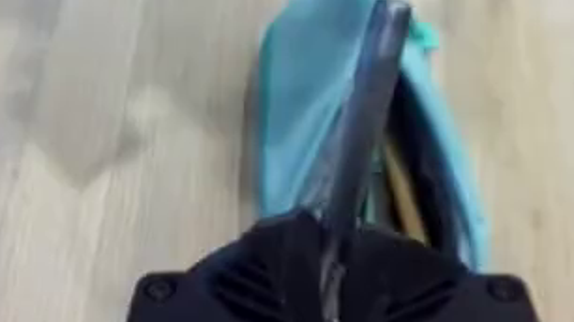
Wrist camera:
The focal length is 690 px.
Do you have the open bag in sight? (Y/N) Answer: Y
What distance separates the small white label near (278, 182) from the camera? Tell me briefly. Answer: I can't spot any small white label.
Give a pixel on a pen, and its distance along the optical axis in inches. Answer: (362, 94), 7.3 inches
